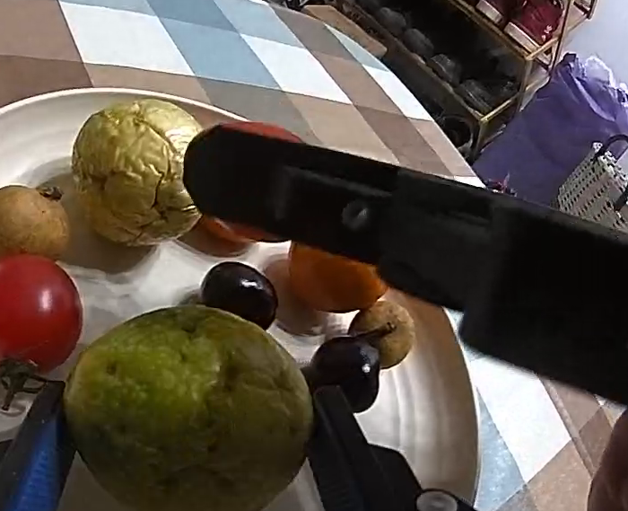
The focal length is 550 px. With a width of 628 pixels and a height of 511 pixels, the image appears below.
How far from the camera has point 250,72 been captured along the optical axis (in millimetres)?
363

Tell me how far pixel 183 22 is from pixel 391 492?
0.36 m

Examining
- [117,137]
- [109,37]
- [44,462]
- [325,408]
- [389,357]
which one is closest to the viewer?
[44,462]

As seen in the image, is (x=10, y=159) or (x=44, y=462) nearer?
(x=44, y=462)

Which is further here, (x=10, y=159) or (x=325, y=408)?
(x=10, y=159)

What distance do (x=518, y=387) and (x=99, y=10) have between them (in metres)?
0.35

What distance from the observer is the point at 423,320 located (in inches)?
9.64

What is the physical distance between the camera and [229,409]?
0.324 feet

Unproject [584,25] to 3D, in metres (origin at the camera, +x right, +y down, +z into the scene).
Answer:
(0.978, -0.767, 1.635)

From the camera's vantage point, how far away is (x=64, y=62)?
0.26m

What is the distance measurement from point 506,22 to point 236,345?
1719 mm

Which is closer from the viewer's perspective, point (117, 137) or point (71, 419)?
point (71, 419)

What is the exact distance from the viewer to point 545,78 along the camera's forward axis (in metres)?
1.62

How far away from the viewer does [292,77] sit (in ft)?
1.29

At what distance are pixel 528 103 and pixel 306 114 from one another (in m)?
1.38

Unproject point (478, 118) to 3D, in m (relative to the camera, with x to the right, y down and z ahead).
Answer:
(0.530, -0.421, 1.651)

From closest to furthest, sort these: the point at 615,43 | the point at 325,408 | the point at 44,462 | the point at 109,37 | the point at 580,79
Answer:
the point at 44,462 < the point at 325,408 < the point at 109,37 < the point at 580,79 < the point at 615,43

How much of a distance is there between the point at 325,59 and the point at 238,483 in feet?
1.39

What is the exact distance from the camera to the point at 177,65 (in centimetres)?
31.6

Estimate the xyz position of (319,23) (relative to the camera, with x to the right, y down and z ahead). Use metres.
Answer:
(0.014, -0.233, 0.529)

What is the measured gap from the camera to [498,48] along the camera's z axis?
5.400ft

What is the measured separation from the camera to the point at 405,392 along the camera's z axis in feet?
0.75

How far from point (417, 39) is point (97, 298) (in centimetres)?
174.8
